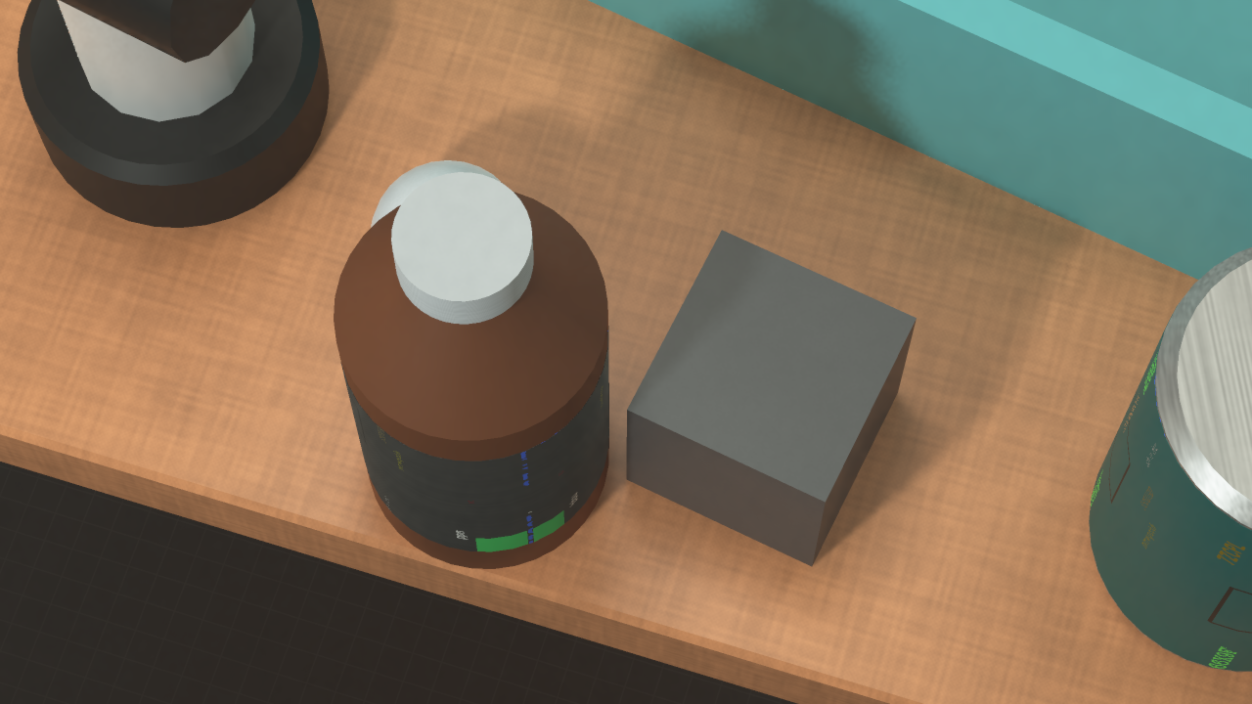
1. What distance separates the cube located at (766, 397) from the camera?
Looks like 0.724 meters.
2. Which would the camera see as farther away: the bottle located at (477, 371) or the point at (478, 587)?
The farther one is the point at (478, 587).
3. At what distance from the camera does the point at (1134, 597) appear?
Roughly 0.740 meters from the viewpoint.
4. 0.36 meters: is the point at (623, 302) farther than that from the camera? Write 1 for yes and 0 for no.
1
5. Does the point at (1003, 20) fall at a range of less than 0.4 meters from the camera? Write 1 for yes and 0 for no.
0
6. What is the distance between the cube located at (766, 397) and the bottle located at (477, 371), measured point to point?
I get 0.092 meters.
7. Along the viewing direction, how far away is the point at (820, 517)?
I'd say 0.726 meters.
